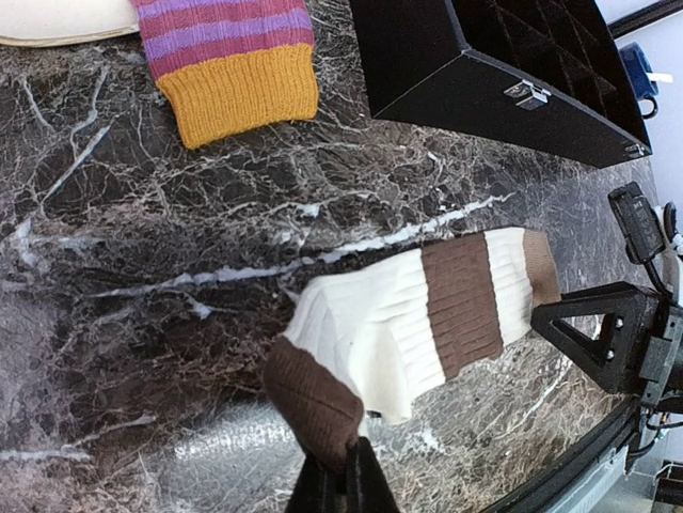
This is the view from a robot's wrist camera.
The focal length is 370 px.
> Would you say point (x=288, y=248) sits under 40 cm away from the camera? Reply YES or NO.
YES
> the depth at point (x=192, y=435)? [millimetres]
roughly 142 mm
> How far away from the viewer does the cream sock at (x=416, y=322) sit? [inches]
roughly 7.8 in
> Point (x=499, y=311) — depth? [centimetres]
roughly 23.0 cm
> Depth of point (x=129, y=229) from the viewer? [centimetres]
roughly 14.1 cm
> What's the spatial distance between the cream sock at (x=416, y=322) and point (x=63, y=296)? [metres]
roughly 0.176 m
